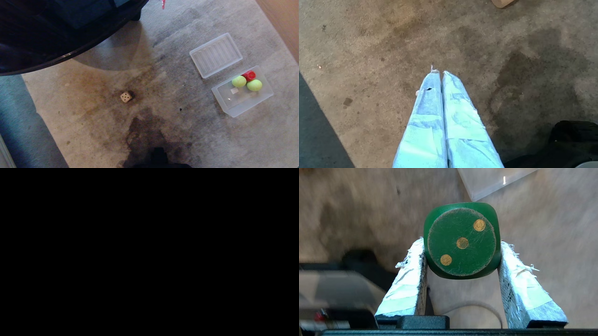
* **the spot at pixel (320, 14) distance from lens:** 20.7 inches
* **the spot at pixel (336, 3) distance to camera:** 20.7 inches
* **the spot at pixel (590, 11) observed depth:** 23.1 inches
